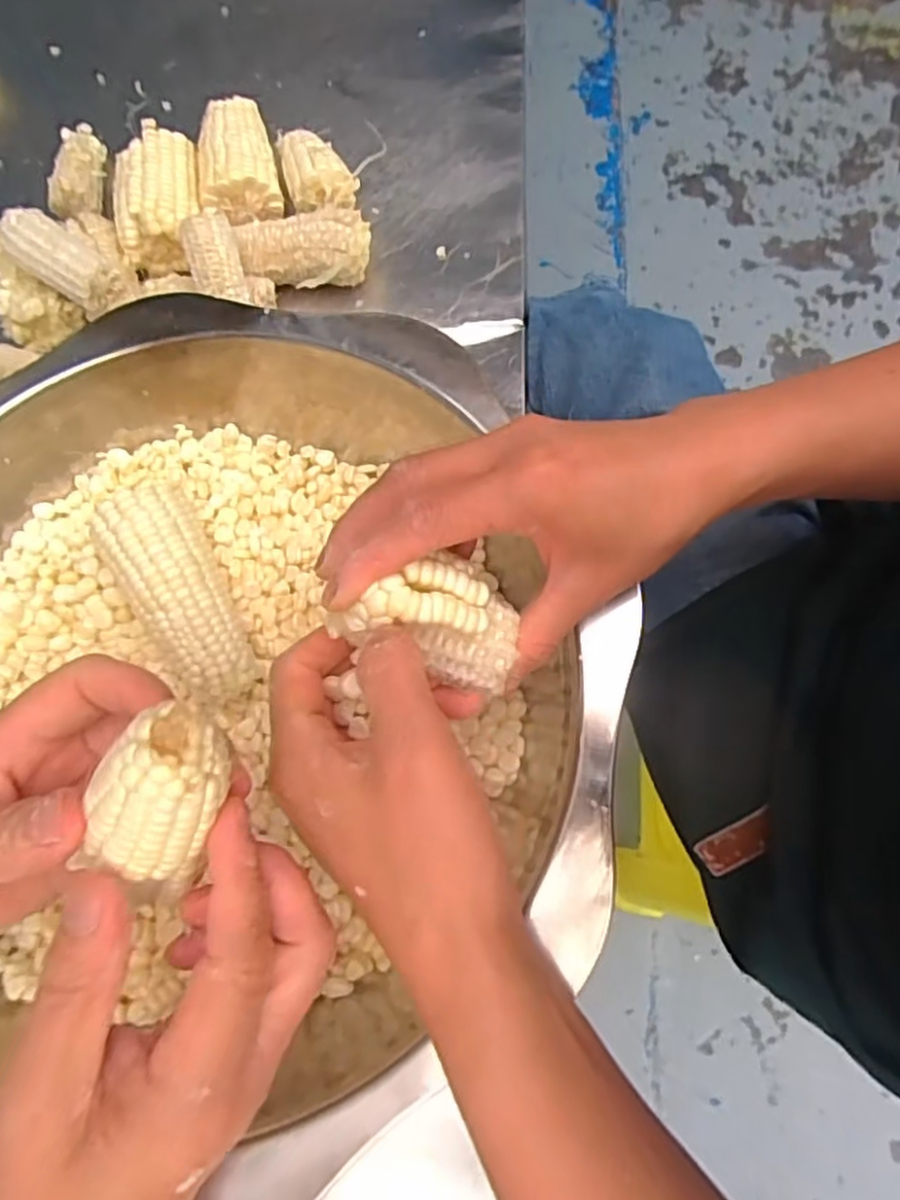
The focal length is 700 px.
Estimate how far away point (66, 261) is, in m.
0.428
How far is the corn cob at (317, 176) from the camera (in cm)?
48.8
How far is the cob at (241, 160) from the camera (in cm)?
49.0
